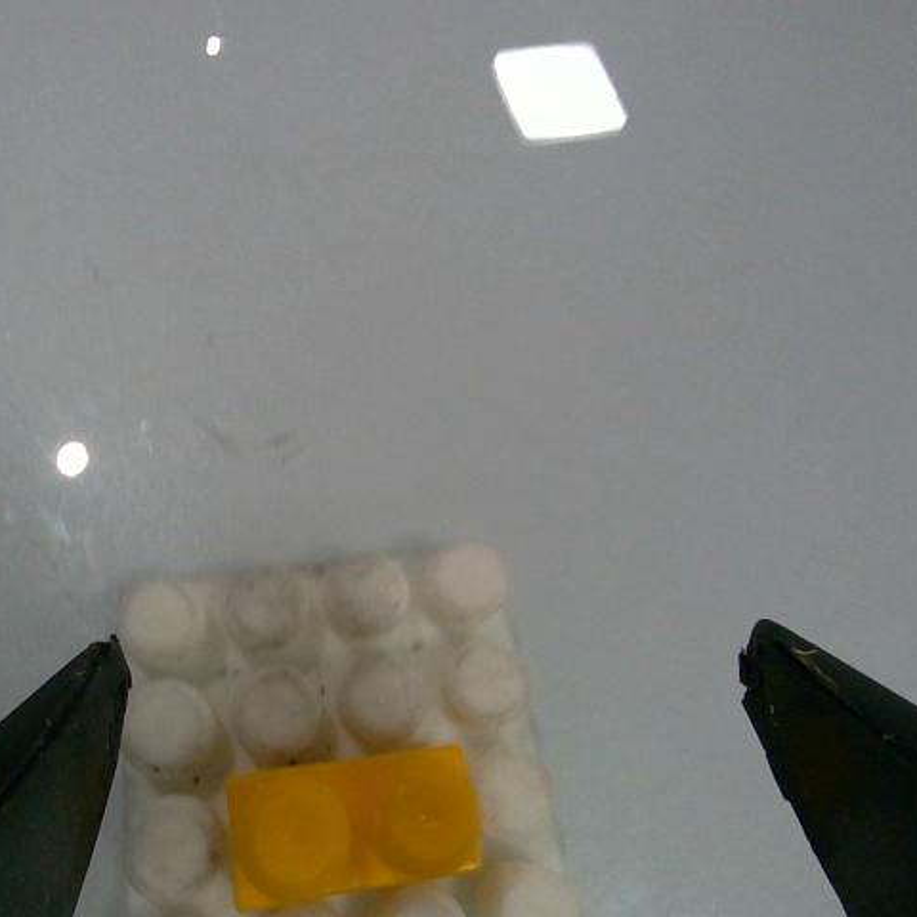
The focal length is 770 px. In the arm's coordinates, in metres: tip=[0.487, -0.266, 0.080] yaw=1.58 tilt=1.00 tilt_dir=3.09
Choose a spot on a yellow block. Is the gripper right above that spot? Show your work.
Yellow block: at (381, 820)
Where the gripper would land: (325, 748)
Error right in the image ≈ 0.010 m
Error up in the image ≈ -0.019 m
Image right, in the arm's axes = (cos(yaw), sin(yaw)) = (cos(1.58), sin(1.58)) = (-0.009, 1.000)
Image up, in the arm's axes = (-sin(yaw), cos(yaw)) = (-1.000, -0.009)
Move = error right × image right + error up × image up = 0.010 × (-0.009, 1.000) + (-0.019) × (-1.000, -0.009) = (0.019, 0.010) m
New position = tip + move = (0.487, -0.266) + (0.019, 0.010) = (0.506, -0.256) m
Distance to move = √(0.019² + 0.010²) = 0.021 m
Lined up (within 0.02 m)? 0.021 ≥ 0.02, so no
